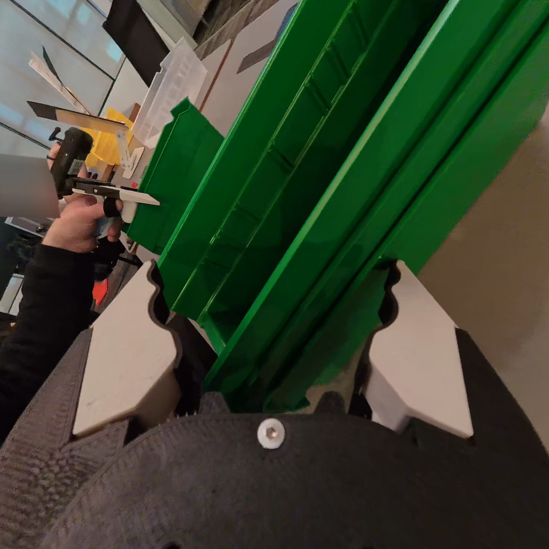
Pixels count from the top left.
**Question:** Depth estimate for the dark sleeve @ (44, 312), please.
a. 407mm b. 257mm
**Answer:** a. 407mm

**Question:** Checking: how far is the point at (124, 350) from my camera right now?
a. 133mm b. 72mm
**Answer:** b. 72mm

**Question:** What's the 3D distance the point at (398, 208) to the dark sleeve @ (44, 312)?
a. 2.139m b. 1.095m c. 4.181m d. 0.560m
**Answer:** d. 0.560m

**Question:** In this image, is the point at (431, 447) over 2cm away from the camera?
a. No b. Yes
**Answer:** b. Yes

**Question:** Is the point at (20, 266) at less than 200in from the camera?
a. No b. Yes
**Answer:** b. Yes

